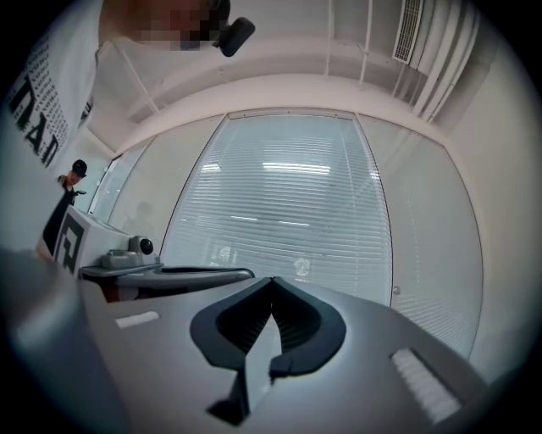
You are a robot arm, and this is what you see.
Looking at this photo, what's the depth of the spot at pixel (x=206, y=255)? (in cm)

From the lens, the spot at pixel (x=206, y=255) is about 48.1 cm away.

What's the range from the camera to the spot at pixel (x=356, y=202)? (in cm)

From where the picture was taken, the spot at pixel (x=356, y=202) is about 48.2 cm away.

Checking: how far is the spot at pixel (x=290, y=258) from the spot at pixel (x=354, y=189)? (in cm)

Between the spot at pixel (x=290, y=258) and the spot at pixel (x=354, y=189), the distance is 40.6 cm.

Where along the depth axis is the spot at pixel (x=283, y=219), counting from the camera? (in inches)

The spot at pixel (x=283, y=219) sits 19.5 in from the camera.

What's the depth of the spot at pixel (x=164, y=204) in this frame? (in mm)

The camera sees the spot at pixel (x=164, y=204) at a depth of 606 mm.

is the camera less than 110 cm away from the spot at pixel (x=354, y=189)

yes

